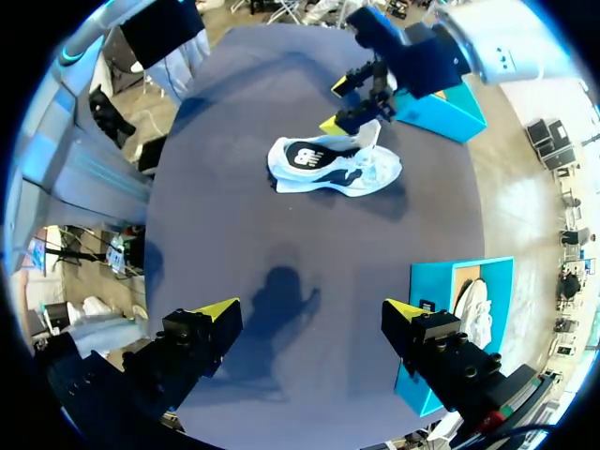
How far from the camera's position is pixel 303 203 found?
1.345ft

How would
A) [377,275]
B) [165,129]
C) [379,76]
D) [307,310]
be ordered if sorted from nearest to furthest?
[379,76]
[307,310]
[377,275]
[165,129]

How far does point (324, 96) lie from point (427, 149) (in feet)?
1.098

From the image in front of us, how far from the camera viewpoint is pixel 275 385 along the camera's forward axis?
0.348 meters

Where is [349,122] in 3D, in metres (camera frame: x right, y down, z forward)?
(0.040, -0.119, 0.192)

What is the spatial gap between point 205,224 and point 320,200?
25.2cm

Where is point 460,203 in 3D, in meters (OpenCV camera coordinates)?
(0.443, -0.080, 0.469)

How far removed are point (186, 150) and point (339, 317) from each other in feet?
1.764

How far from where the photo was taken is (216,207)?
1.265 feet

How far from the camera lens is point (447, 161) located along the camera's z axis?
1.584ft

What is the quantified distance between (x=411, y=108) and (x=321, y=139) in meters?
0.309

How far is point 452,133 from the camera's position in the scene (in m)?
0.470

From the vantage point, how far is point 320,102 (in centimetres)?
45.0

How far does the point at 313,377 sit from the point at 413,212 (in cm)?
46.2

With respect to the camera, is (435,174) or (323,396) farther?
(435,174)

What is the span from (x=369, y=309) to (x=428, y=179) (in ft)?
1.225

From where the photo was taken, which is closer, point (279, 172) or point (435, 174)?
point (279, 172)

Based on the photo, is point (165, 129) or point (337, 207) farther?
point (165, 129)

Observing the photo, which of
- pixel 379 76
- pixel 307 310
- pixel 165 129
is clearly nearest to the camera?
pixel 379 76

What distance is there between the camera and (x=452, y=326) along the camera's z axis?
64 mm

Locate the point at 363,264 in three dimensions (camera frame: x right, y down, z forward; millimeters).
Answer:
(107, 74, 409)

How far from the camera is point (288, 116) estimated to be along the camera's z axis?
0.433 meters

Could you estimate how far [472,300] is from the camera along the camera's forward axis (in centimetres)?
37.5
